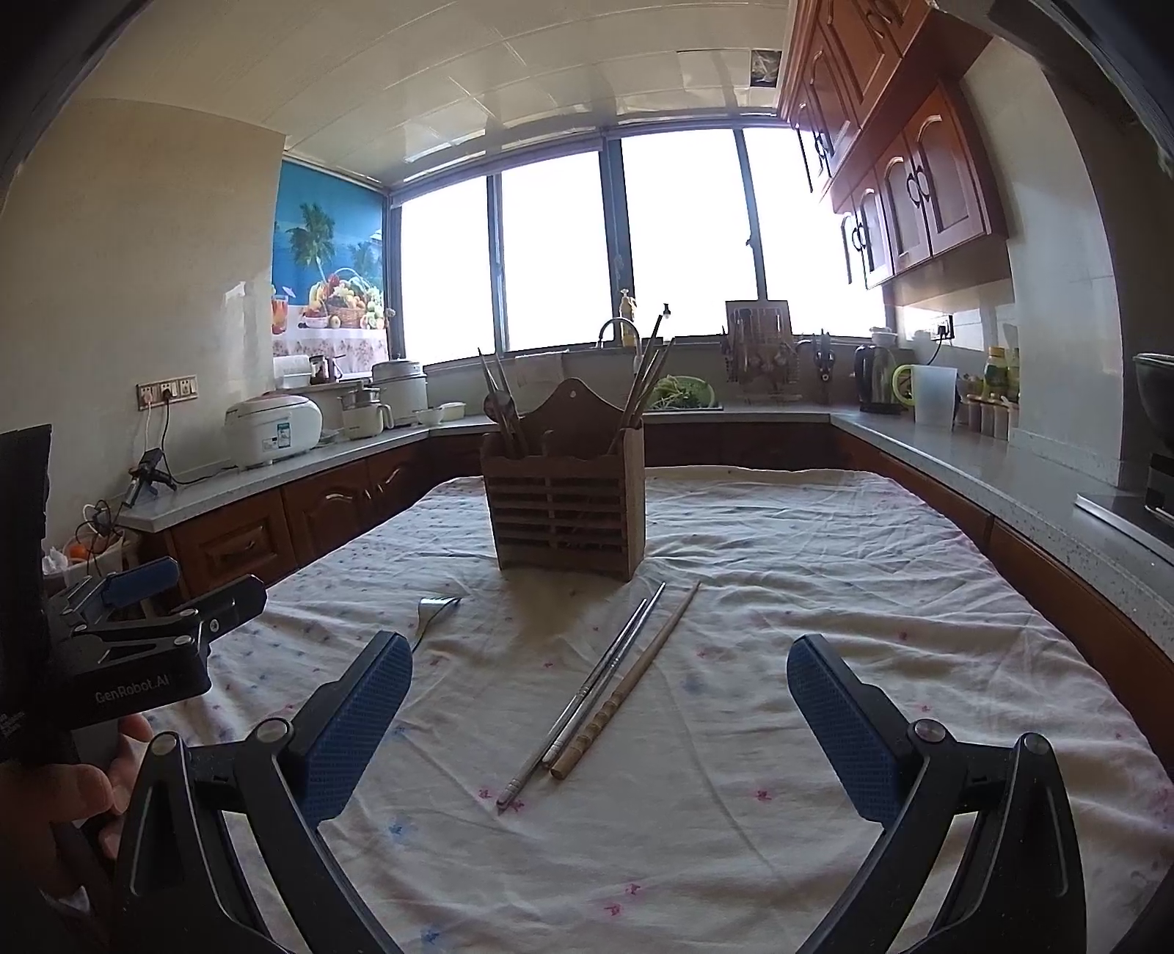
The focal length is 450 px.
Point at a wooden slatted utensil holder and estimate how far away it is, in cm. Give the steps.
Location: (569, 505)
Opposite edges: (563, 381), (563, 569)
Apparent size = 569 − 381 = 188 px
Actual size ≈ 18.8 cm
Distance = focal length × actual size / apparent size = 450 × 18.8 / 188 = 45.0 cm
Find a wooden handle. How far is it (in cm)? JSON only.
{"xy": [580, 743], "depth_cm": 21.2}
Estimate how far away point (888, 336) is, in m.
1.605
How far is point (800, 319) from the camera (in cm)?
180.2
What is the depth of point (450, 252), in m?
2.143
